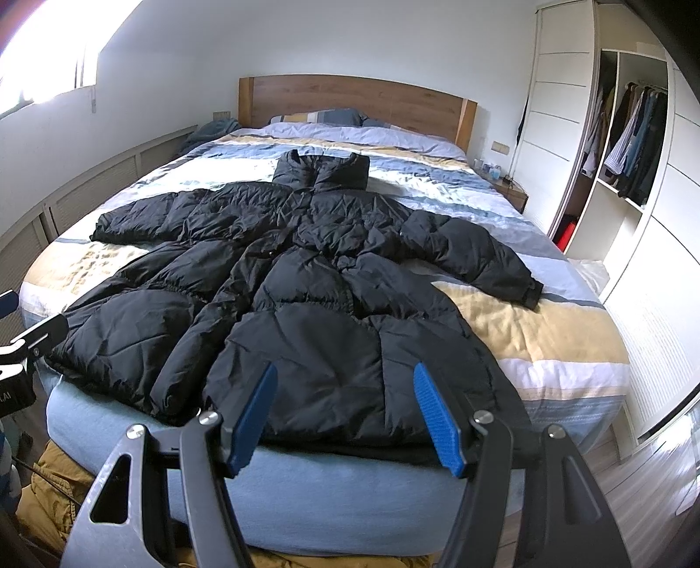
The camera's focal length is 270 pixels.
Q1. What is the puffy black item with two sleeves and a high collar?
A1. It is a padded winter coat.

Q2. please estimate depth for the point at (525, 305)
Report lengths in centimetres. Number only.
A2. 47.0

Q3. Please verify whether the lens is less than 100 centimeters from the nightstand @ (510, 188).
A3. no

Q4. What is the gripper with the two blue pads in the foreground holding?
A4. Nothing

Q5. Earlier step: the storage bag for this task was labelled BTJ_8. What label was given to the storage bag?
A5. The storage bag was labelled BTJ_8.

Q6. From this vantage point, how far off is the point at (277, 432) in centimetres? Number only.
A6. 18.6

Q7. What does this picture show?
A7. A black puffer coat is spread out on a bed with striped bedding, with a gripper in the foreground and an open wardrobe on the right.

